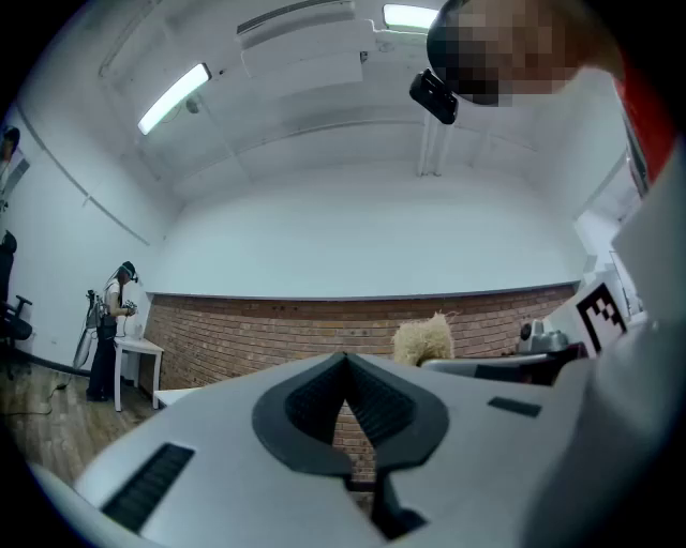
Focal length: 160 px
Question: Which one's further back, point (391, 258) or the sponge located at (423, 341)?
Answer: point (391, 258)

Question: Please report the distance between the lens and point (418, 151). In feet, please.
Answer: 5.2ft

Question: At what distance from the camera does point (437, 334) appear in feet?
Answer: 0.4ft

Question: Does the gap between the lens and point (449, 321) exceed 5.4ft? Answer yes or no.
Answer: no

